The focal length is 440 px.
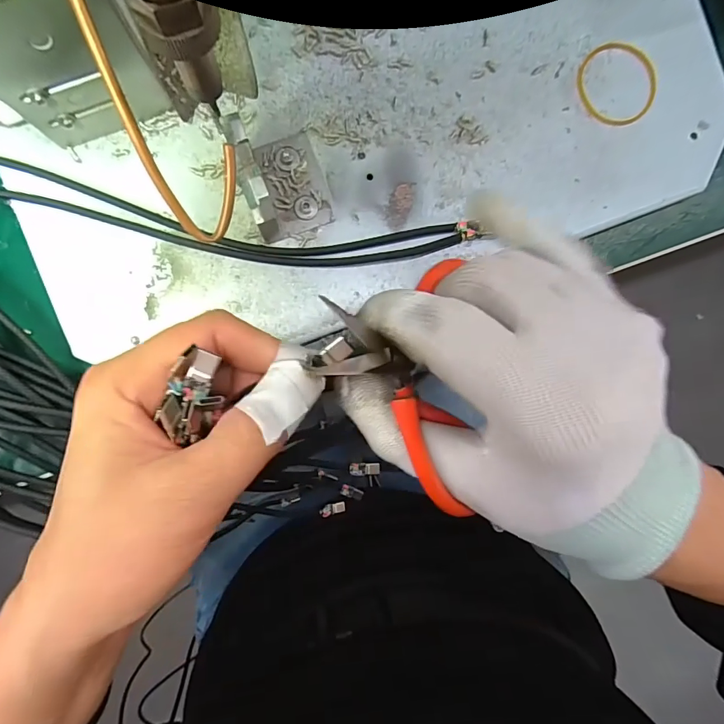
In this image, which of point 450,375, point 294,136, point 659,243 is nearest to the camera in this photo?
point 450,375

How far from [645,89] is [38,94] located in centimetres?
31.1

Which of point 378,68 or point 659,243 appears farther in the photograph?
point 659,243

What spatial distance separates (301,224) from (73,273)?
0.121 meters

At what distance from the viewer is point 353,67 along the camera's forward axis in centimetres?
24.0

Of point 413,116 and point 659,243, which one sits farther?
point 659,243

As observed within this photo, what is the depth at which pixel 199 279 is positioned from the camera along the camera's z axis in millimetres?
234

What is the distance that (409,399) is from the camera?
145 mm

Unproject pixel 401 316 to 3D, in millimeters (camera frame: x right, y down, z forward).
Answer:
(12, -14, 133)

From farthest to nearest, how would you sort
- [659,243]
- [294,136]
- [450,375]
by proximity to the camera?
1. [659,243]
2. [294,136]
3. [450,375]

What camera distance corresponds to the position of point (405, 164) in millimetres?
244

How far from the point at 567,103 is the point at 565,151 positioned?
0.028 meters

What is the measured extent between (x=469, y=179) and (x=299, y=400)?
6.83 inches

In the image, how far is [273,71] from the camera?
0.237 metres

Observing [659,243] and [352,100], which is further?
[659,243]

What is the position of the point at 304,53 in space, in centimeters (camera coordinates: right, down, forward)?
(-3.1, -16.7, 23.8)

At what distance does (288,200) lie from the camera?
0.234 meters

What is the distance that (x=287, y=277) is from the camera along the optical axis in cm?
23.8

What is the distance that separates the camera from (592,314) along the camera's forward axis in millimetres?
142

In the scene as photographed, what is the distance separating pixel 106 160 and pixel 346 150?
0.126 metres

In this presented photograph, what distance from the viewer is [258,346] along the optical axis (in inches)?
6.24

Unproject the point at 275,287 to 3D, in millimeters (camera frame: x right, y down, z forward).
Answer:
(-47, -40, 238)

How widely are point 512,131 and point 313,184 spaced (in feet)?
0.385
